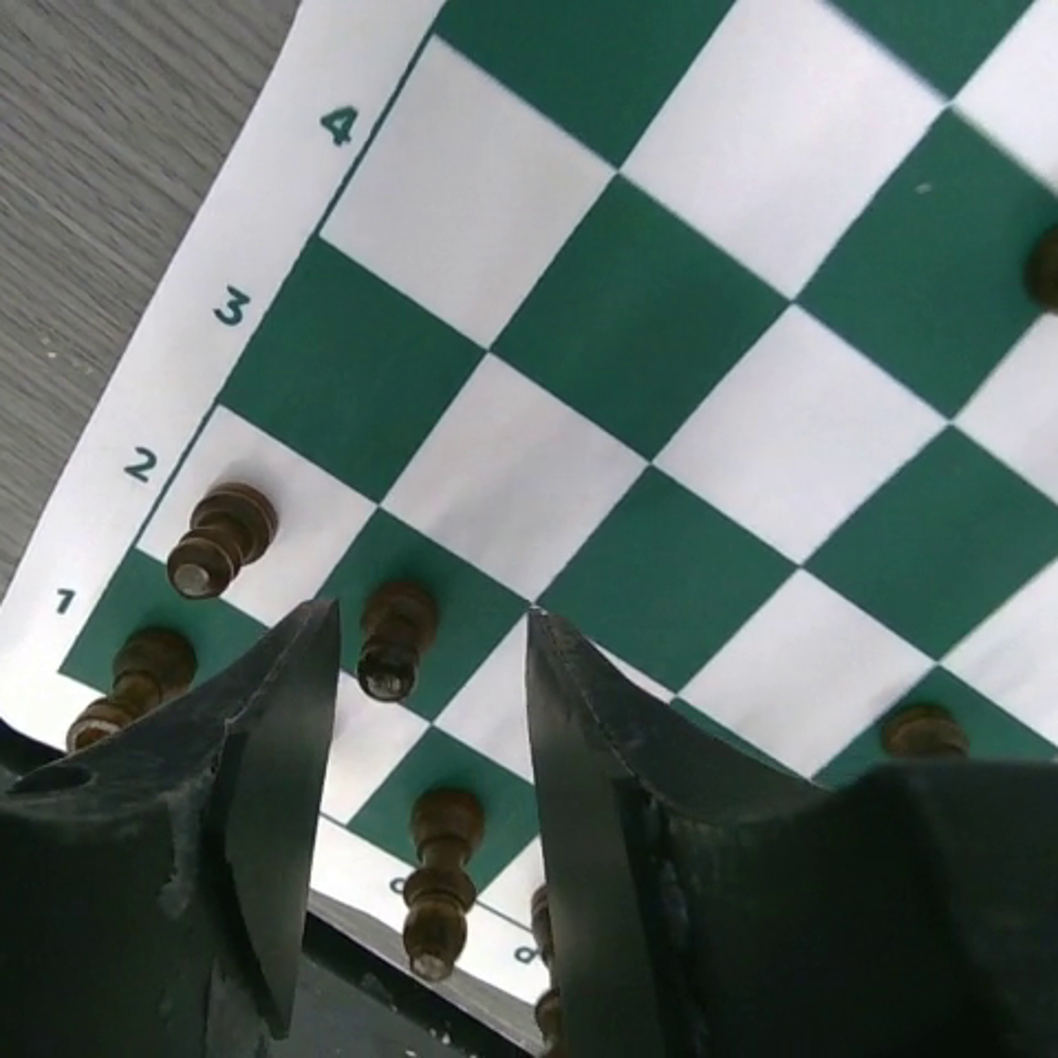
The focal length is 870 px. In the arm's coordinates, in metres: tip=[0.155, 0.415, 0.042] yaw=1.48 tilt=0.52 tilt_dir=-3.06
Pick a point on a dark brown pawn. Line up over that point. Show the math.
Dark brown pawn: at (232, 530)
Where the gripper would land: (443, 573)
Error right in the picture ≈ -0.037 m
Error up in the picture ≈ 0.013 m
Picture right, in the arm's axes = (cos(yaw), sin(yaw)) = (cos(1.48), sin(1.48)) = (0.091, 0.996)
Picture up, in the arm's axes = (-sin(yaw), cos(yaw)) = (-0.996, 0.091)
Move = error right × picture right + error up × picture up = -0.037 × (0.091, 0.996) + 0.013 × (-0.996, 0.091) = (-0.016, -0.036) m
Target = tip + move = (0.155, 0.415) + (-0.016, -0.036) = (0.139, 0.379) m
Length of the move = √((-0.016)² + (-0.036)²) = 0.039 m
Lined up before moving (within 0.02 m)? 0.039 ≥ 0.02, so no
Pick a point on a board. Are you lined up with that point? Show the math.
Board: at (620, 318)
Where the gripper would land: (443, 573)
Error right in the picture ≈ 0.032 m
Error up in the picture ≈ 0.050 m
Picture right, in the arm's axes = (cos(yaw), sin(yaw)) = (cos(1.48), sin(1.48)) = (0.091, 0.996)
Picture up, in the arm's axes = (-sin(yaw), cos(yaw)) = (-0.996, 0.091)
Move = error right × picture right + error up × picture up = 0.032 × (0.091, 0.996) + 0.050 × (-0.996, 0.091) = (-0.047, 0.036) m
Target = tip + move = (0.155, 0.415) + (-0.047, 0.036) = (0.108, 0.451) m
Length of the move = √((-0.047)² + 0.036²) = 0.059 m
Lined up (within 0.02 m)? 0.059 ≥ 0.02, so no
